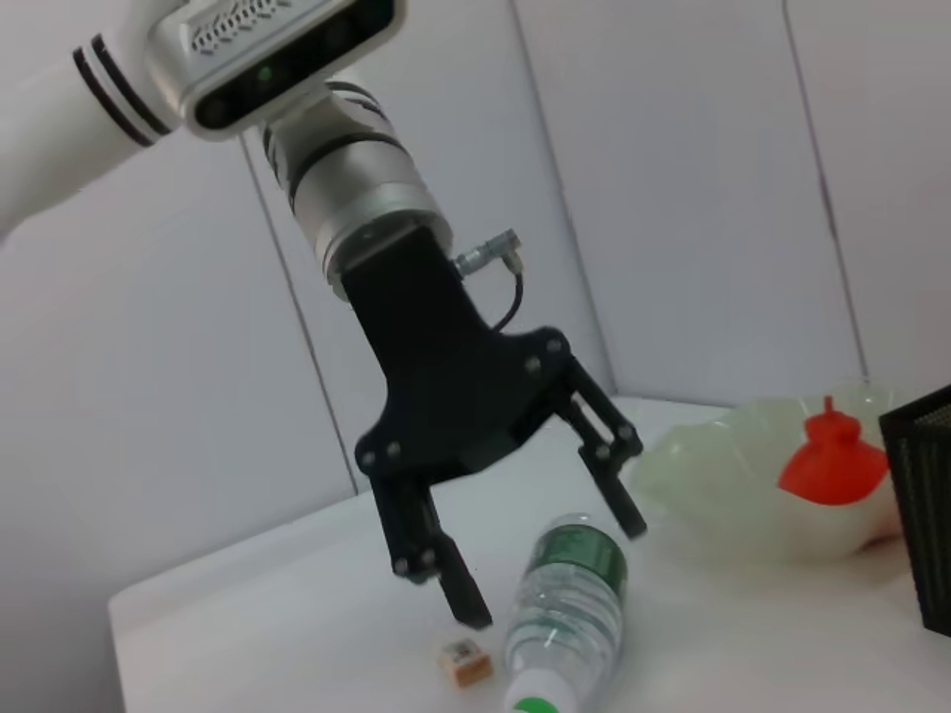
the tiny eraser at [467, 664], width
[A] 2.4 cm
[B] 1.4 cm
A
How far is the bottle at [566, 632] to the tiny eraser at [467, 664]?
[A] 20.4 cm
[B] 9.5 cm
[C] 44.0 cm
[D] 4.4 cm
B
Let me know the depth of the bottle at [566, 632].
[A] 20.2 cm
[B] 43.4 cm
B
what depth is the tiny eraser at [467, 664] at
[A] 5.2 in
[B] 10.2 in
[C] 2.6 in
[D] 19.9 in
D
